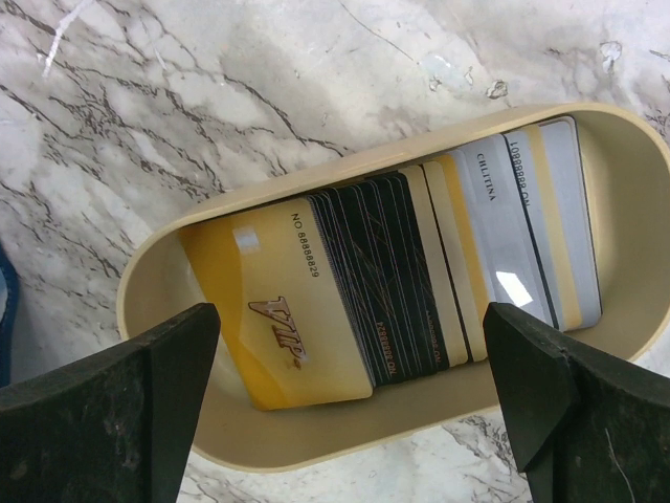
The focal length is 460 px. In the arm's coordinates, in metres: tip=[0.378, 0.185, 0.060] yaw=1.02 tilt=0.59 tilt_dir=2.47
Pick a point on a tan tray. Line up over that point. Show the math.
Tan tray: at (253, 440)
Where the gripper would land: (348, 285)
Error right in the picture ≈ -0.039 m
Error up in the picture ≈ -0.061 m
Picture right, in the arm's axes = (cos(yaw), sin(yaw)) = (cos(1.02), sin(1.02)) = (0.523, 0.852)
Picture up, in the arm's axes = (-sin(yaw), cos(yaw)) = (-0.852, 0.523)
Move = error right × picture right + error up × picture up = -0.039 × (0.523, 0.852) + (-0.061) × (-0.852, 0.523) = (0.032, -0.065) m
New position = tip + move = (0.378, 0.185) + (0.032, -0.065) = (0.410, 0.120) m
Distance to move = √(0.032² + (-0.065)²) = 0.072 m
Lined up to begin with (within 0.02 m)? 0.072 ≥ 0.02, so no
